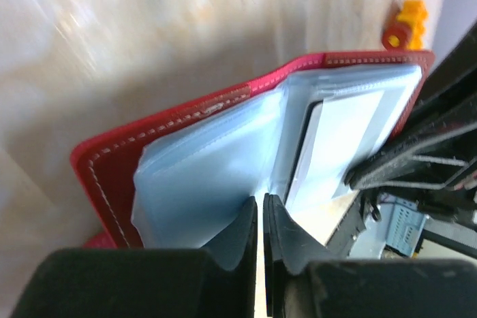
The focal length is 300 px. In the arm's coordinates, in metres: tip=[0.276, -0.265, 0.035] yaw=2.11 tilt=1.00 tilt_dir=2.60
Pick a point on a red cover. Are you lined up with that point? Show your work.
Red cover: pixel (105, 156)
Where the gripper would land if lowered vertically: (264, 201)
Offset right in the picture ≈ -0.067 m
Offset up in the picture ≈ 0.049 m
Picture right, in the arm's axes = (cos(yaw), sin(yaw)) = (cos(2.11), sin(2.11)) = (-0.513, 0.858)
Picture up, in the arm's axes = (-sin(yaw), cos(yaw)) = (-0.858, -0.513)
Move = offset right × picture right + offset up × picture up = -0.067 × (-0.513, 0.858) + 0.049 × (-0.858, -0.513) = (-0.008, -0.083) m
Target = tip + move = (0.276, -0.265) + (-0.008, -0.083) = (0.268, -0.348) m
Distance to move = √((-0.008)² + (-0.083)²) = 0.083 m
Lined up (within 0.02 m)? 0.083 ≥ 0.02, so no
